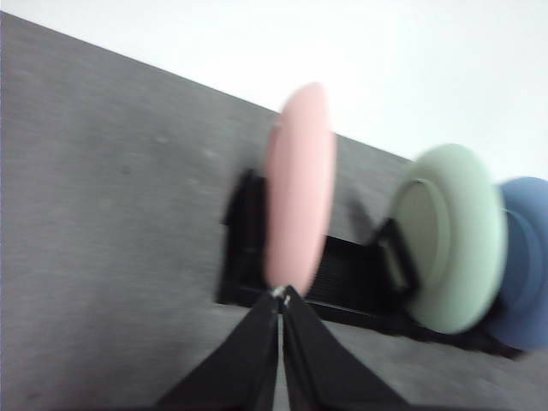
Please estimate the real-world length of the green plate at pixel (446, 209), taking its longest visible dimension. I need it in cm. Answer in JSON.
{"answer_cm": 17.5}
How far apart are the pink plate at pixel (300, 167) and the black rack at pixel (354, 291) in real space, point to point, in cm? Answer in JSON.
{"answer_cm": 23.3}
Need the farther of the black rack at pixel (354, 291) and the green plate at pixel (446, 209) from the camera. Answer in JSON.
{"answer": "black rack"}
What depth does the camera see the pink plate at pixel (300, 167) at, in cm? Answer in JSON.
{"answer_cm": 27.7}
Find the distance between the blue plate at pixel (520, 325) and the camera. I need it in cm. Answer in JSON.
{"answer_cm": 41.6}
